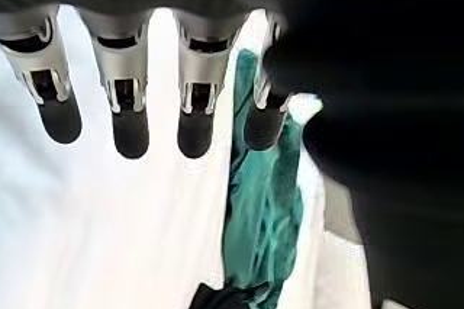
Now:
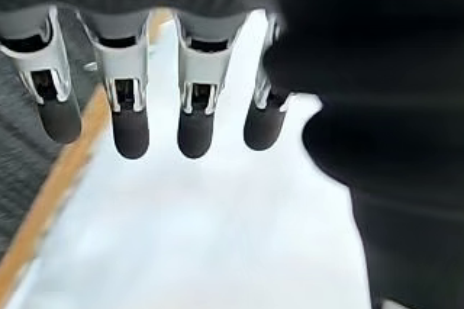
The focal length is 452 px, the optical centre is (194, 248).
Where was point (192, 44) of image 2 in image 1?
on the gripper
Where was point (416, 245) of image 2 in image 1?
on the gripper
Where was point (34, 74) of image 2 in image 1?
on the gripper
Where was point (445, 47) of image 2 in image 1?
on the gripper
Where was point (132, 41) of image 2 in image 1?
on the gripper
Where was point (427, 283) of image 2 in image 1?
on the gripper
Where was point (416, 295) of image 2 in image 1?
on the gripper
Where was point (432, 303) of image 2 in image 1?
on the gripper
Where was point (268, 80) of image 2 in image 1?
on the gripper
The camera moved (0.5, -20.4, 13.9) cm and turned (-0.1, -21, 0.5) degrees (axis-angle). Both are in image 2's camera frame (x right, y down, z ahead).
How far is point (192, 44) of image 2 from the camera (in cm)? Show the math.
Same point in image 1: it moves with the camera, so can't triangulate
Depth ≈ 13.7 cm
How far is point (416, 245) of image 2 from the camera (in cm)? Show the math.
Same point in image 1: it moves with the camera, so can't triangulate
Depth ≈ 6.2 cm
